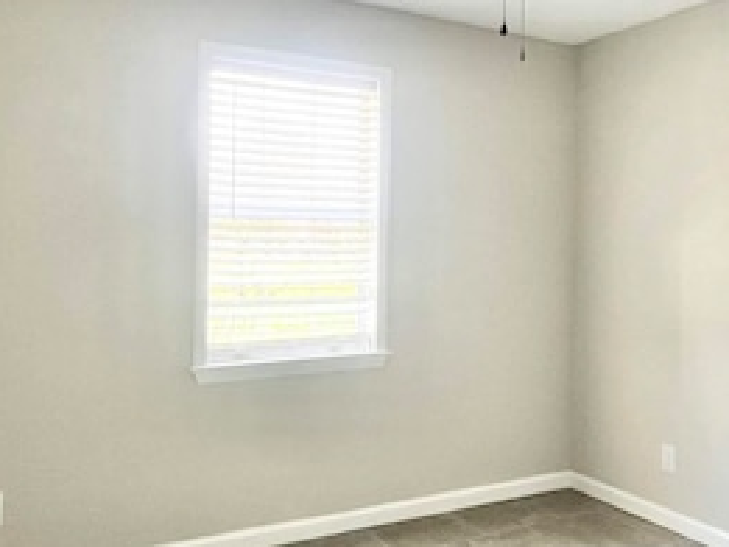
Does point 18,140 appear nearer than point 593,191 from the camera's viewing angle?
Yes

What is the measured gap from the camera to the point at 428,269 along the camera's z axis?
11.6 feet

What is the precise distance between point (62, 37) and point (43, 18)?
93 millimetres

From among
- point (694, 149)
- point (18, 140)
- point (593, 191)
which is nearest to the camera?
point (18, 140)

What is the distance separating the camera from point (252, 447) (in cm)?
317

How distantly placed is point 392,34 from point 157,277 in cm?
157

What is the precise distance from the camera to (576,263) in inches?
155

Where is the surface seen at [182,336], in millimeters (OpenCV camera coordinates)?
(-735, 250, 3006)

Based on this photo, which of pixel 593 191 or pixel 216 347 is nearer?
pixel 216 347

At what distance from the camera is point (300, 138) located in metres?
3.23

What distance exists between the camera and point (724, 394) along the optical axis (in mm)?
3127

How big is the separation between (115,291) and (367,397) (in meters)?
1.23

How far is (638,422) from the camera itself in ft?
11.7

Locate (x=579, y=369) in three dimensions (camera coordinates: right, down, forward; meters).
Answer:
(1.21, 0.53, 3.94)

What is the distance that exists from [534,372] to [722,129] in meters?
1.56

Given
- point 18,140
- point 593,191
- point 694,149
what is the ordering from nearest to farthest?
1. point 18,140
2. point 694,149
3. point 593,191

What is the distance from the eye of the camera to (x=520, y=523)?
3483 millimetres

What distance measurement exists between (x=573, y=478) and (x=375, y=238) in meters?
1.80

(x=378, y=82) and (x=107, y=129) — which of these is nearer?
(x=107, y=129)

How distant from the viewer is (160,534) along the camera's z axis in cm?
302

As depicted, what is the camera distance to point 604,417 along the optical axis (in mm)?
3776

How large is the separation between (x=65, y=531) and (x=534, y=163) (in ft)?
9.09

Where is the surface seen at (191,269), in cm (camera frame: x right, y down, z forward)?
(-71, -3, 301)
